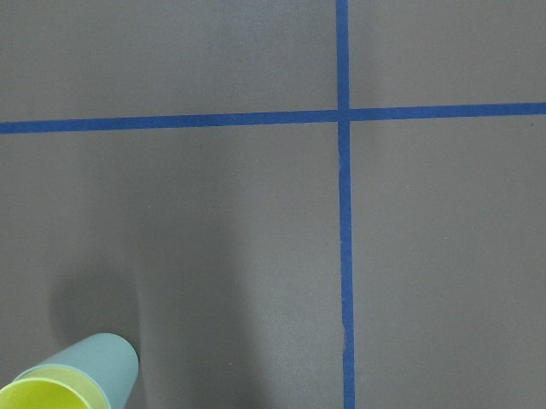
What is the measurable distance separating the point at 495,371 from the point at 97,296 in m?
0.360

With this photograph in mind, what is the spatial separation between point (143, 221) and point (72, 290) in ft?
0.290

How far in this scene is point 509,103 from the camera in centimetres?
33.6

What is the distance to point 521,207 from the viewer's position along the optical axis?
0.342 m

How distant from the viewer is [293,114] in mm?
339

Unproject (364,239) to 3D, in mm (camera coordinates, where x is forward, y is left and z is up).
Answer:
(344, -80, -32)

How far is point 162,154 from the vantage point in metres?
0.341

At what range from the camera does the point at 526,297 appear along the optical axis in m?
0.346

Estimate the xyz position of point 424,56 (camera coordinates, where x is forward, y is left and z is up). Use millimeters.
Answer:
(335, -129, 125)

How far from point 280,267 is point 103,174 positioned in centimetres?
17.4

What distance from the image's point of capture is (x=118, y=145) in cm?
34.1

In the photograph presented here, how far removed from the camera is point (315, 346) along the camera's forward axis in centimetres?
34.9

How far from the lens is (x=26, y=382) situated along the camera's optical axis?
0.904 feet

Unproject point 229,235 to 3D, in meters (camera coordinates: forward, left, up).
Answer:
(0.345, 0.038, -0.029)

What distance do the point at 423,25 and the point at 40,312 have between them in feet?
1.369

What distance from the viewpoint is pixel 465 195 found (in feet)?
1.120

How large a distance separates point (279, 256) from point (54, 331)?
21.2 centimetres

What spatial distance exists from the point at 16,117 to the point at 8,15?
0.087 meters
